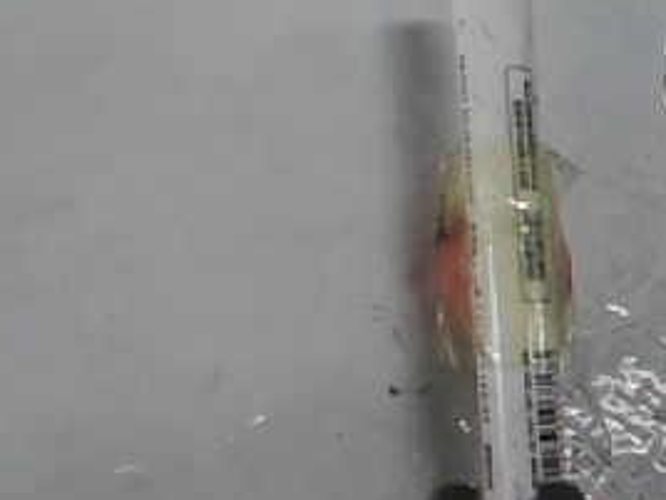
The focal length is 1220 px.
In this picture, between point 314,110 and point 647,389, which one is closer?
point 314,110

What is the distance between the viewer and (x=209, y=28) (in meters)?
0.232

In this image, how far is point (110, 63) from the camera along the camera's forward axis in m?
0.222

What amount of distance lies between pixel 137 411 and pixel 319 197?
0.170 feet

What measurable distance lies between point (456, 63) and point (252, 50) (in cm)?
4.5

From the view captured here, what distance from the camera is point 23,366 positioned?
20.6 centimetres

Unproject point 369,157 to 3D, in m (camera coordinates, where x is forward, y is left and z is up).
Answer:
(0.240, -0.007, 0.018)

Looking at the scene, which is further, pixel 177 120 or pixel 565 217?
pixel 565 217

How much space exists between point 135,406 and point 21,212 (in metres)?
0.037

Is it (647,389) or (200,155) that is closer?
(200,155)

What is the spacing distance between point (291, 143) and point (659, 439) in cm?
10.1

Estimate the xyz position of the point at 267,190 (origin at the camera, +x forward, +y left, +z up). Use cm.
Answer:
(23.0, 1.2, 1.1)

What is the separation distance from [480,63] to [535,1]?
0.043 metres

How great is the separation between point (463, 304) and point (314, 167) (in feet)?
0.130

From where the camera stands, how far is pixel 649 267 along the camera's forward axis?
26.5 cm

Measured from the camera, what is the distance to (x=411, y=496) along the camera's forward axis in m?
0.230

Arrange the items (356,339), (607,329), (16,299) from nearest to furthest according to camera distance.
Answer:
(16,299) < (356,339) < (607,329)

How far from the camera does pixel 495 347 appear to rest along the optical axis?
0.744 ft

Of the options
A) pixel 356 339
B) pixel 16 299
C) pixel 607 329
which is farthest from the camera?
pixel 607 329

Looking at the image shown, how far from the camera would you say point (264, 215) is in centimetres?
22.9

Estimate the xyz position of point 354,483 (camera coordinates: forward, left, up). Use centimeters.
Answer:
(22.6, -0.4, -4.2)

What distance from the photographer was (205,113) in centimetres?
22.8

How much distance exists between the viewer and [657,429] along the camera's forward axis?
0.258m
